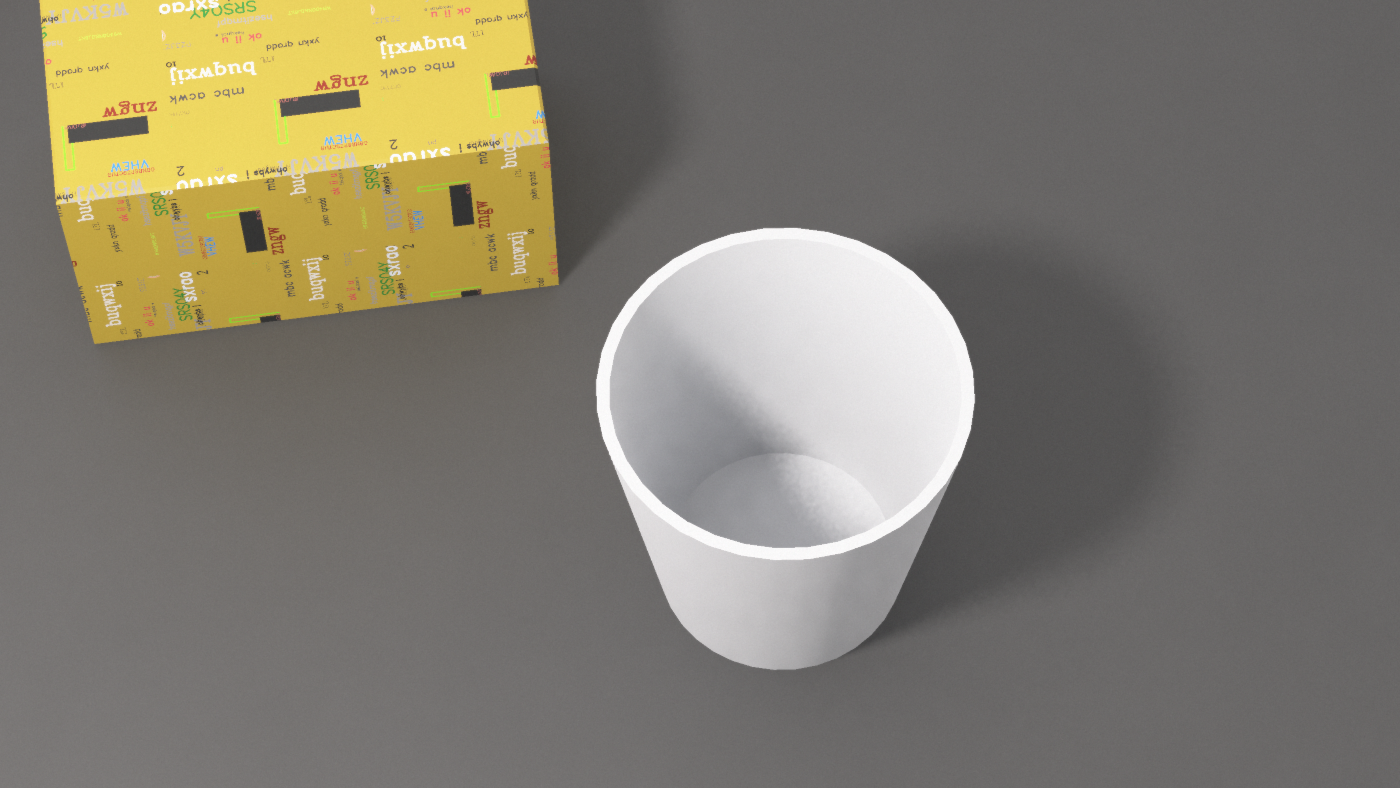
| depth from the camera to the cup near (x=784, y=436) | 41 in. |
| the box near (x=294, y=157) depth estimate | 40 in. |
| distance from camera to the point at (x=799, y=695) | 40 in. |
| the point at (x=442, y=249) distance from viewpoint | 42 in. |
